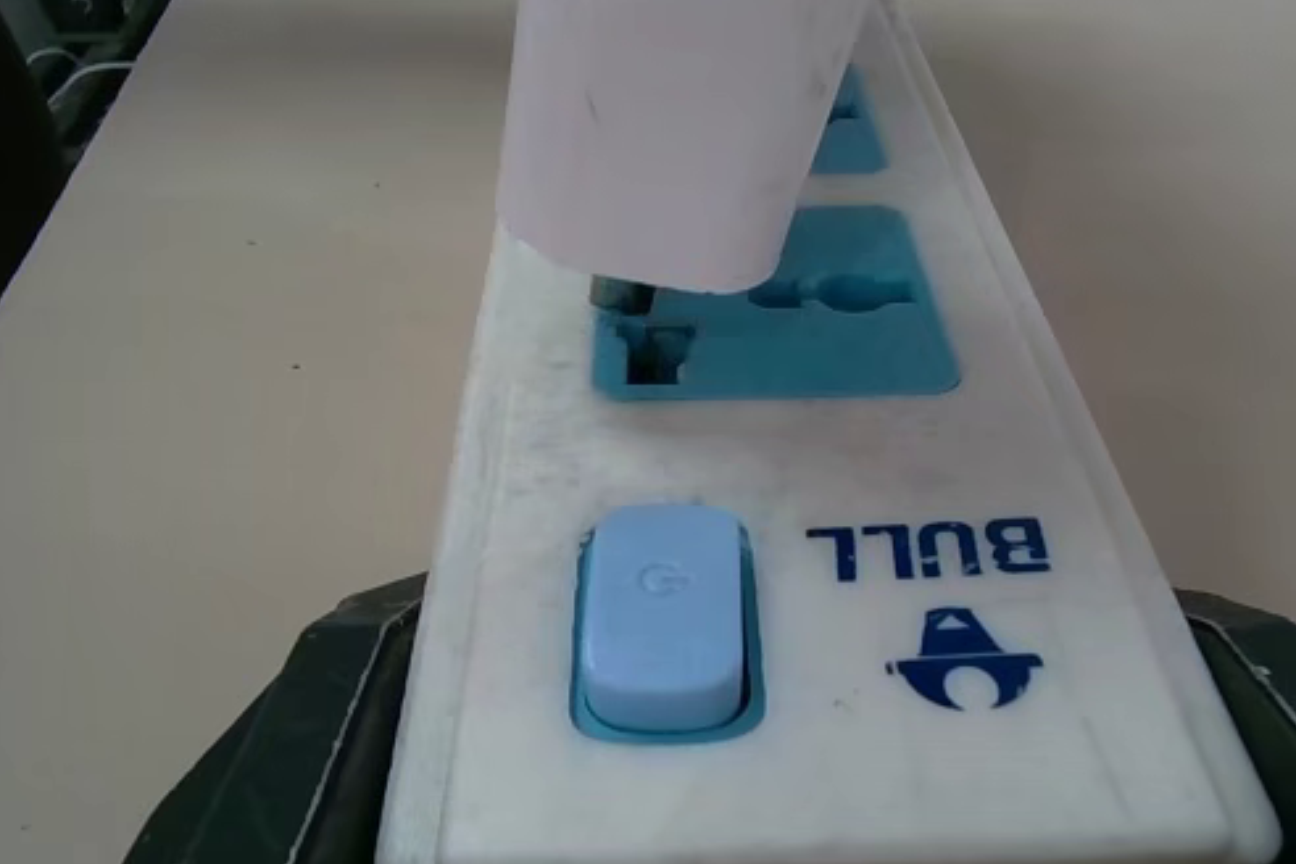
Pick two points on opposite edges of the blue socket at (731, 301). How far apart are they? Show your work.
Real size ≈ 3.2 cm
Endpoints: (594, 301), (933, 301)
Size in the image = 933 − 594 = 339 px
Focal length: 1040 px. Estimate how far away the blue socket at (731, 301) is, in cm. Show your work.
Depth = focal length × real size / size in the image = 1040 × 3.2 / 339 = 9.8 cm
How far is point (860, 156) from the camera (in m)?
0.120
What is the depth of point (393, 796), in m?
0.063
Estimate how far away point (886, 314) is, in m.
0.096
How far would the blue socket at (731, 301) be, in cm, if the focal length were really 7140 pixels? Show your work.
Depth = focal length × real size / size in the image = 7140 × 3.2 / 339 = 67.4 cm
